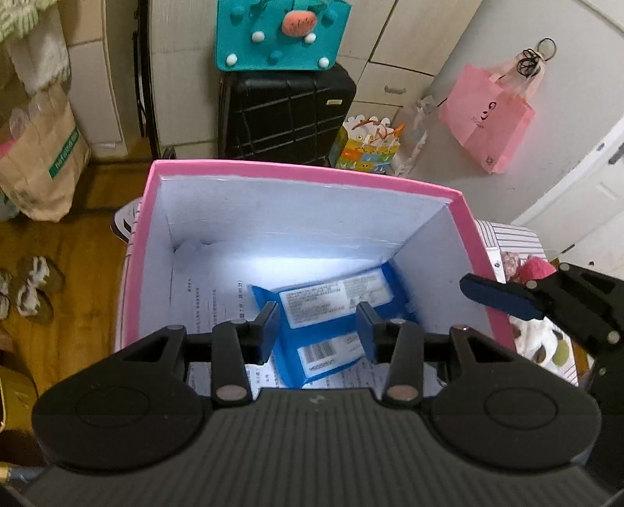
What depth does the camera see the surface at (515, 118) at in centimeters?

65.3 cm

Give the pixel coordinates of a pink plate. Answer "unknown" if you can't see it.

unknown

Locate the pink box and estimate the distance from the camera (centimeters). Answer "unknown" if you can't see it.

(304, 175), 16.1 cm

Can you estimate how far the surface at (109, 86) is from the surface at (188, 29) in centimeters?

37.6 cm

